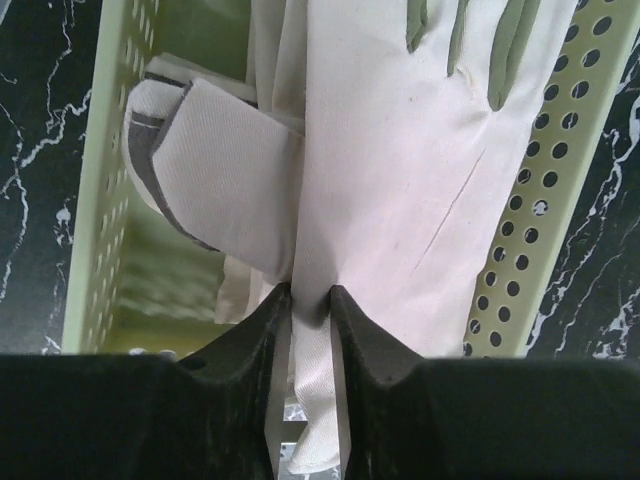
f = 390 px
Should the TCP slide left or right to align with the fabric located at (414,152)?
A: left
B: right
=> B
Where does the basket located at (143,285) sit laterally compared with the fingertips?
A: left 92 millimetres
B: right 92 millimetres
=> A
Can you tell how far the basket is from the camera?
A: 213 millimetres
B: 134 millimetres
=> A
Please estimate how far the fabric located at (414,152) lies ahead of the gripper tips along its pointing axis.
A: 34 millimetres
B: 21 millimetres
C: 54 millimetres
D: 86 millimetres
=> C
